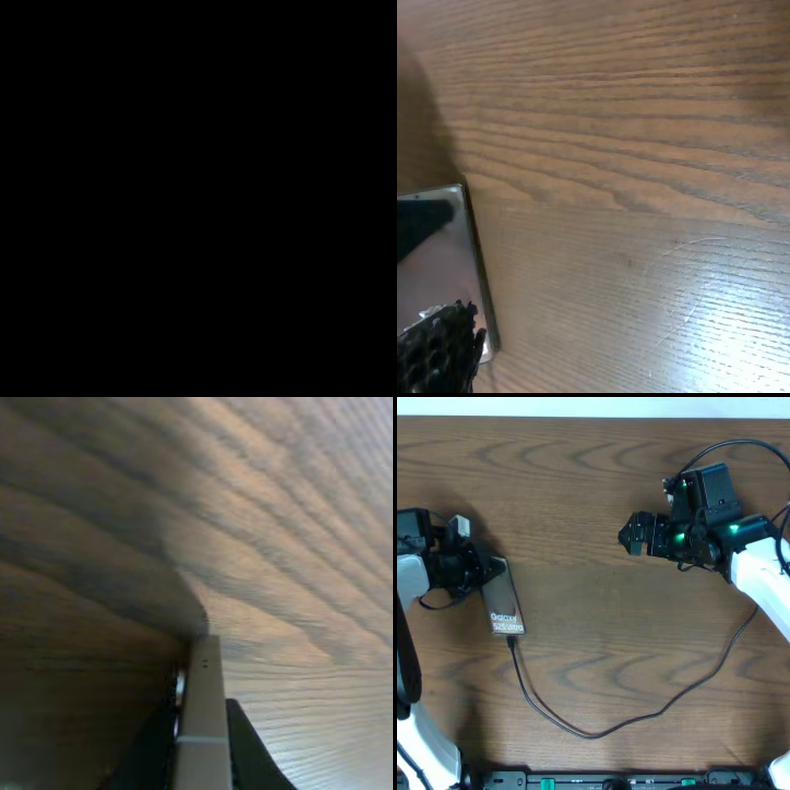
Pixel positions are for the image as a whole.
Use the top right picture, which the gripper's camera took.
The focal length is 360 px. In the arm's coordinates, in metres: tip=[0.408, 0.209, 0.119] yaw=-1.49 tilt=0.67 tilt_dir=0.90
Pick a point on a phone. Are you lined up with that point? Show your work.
Phone: at (427, 267)
Spot straight below the gripper: (746, 257)
Offset right in the image ~ -0.277 m
Offset up in the image ~ -0.031 m
Image right, in the arm's axes = (cos(yaw), sin(yaw)) = (cos(-1.49), sin(-1.49)) = (0.081, -0.997)
Image up, in the arm's axes = (-sin(yaw), cos(yaw)) = (0.997, 0.081)
Move = offset right * image right + offset up * image up = -0.277 * (0.081, -0.997) + (-0.031) * (0.997, 0.081) = (-0.053, 0.274) m
New position = tip + move = (0.408, 0.209) + (-0.053, 0.274) = (0.355, 0.483) m
Distance to move = sqrt((-0.053)**2 + 0.274**2) = 0.279 m
Lined up (within 0.02 m)? 0.279 >= 0.02, so no
